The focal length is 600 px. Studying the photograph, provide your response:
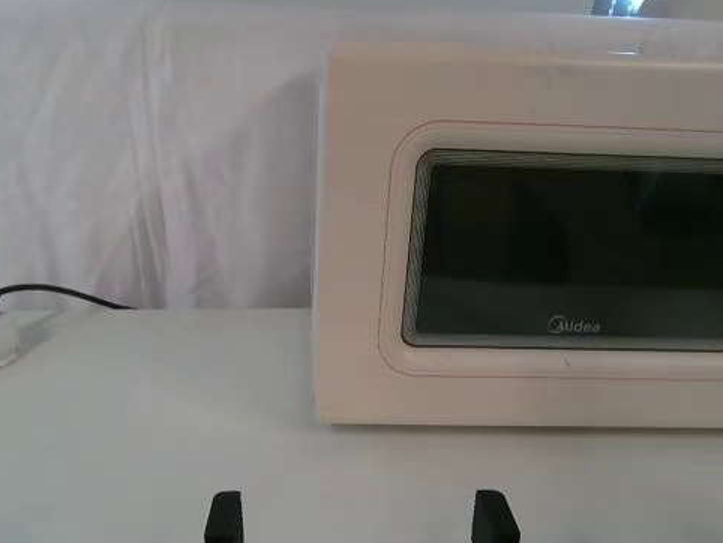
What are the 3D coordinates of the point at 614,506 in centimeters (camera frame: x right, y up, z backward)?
(14.7, -13.7, -34.7)

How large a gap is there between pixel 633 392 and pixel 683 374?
0.034 metres

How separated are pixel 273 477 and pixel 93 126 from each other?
1.445 ft

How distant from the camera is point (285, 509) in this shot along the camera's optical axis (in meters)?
0.330

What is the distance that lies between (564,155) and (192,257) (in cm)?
44.8

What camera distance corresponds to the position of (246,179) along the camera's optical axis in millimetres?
657

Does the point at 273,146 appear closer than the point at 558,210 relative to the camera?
No

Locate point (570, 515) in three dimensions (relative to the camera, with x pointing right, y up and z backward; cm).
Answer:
(11.9, -13.9, -33.7)

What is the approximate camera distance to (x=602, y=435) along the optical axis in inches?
16.49

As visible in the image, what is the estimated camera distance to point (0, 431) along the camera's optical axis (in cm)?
38.5

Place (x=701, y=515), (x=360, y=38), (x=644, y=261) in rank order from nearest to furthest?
1. (x=701, y=515)
2. (x=644, y=261)
3. (x=360, y=38)

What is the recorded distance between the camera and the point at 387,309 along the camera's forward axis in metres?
0.372

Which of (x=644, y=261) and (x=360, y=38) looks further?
(x=360, y=38)

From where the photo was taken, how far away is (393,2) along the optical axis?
0.848 m

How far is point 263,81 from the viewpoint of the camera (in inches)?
24.77

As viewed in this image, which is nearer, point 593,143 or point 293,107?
point 593,143

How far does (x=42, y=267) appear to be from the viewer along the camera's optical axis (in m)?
0.644

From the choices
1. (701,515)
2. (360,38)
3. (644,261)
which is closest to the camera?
(701,515)

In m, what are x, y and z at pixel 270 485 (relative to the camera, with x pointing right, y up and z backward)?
(-0.055, -0.129, -0.349)

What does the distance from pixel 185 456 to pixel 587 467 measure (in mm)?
258

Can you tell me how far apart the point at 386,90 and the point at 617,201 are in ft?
0.510

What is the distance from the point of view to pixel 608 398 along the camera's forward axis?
0.405 metres

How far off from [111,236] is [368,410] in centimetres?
40.3
